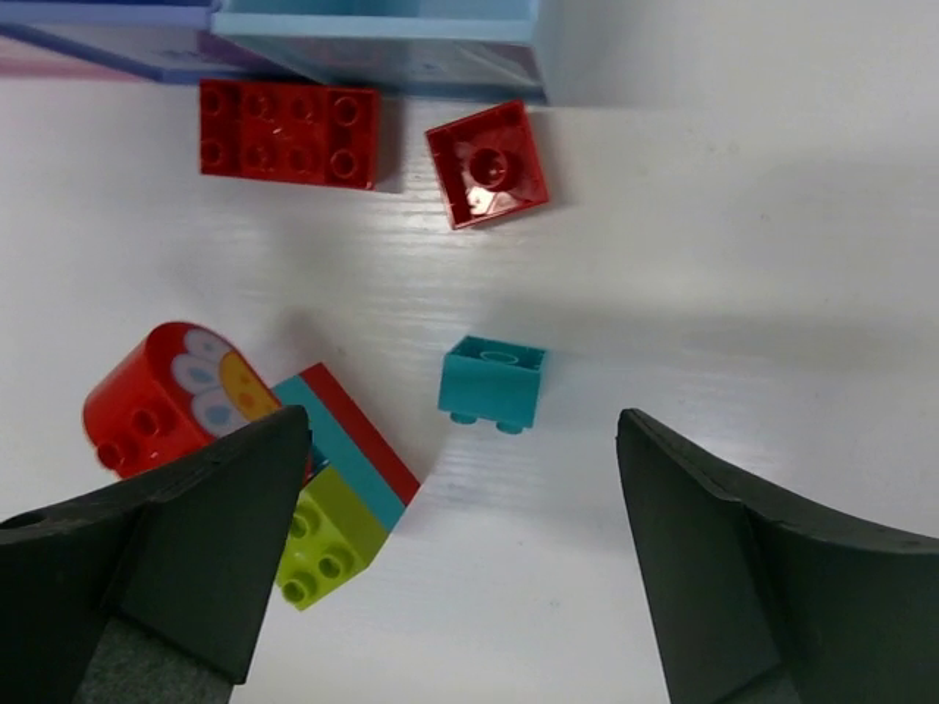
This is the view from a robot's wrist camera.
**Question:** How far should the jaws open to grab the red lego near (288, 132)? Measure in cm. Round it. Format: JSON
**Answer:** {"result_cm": 3}

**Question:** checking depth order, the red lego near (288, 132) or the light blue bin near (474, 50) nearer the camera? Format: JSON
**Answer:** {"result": "light blue bin"}

